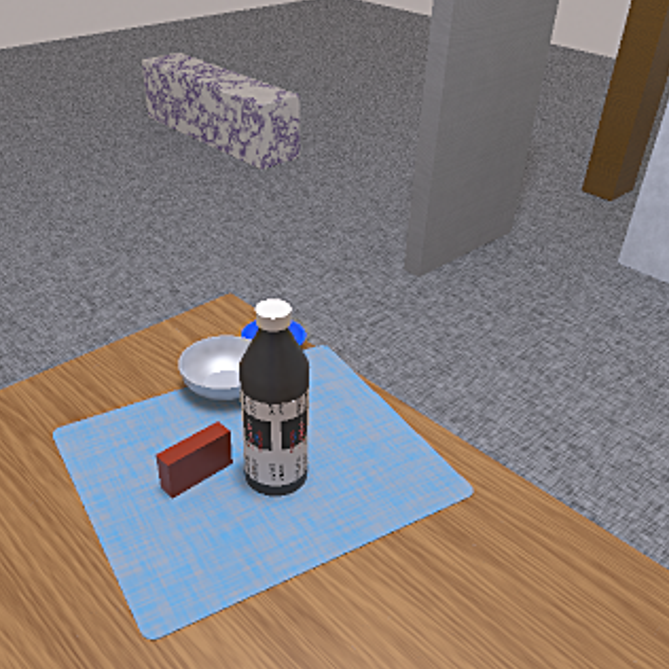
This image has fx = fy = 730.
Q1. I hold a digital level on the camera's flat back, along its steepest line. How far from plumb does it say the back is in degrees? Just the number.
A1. 34

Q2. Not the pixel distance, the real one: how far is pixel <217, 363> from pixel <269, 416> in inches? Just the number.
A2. 9.5

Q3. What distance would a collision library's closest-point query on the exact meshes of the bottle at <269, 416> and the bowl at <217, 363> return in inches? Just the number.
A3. 3.0

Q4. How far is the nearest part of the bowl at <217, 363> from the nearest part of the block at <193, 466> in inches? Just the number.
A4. 2.6

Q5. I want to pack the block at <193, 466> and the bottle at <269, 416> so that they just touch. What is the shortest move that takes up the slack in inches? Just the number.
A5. 0.6

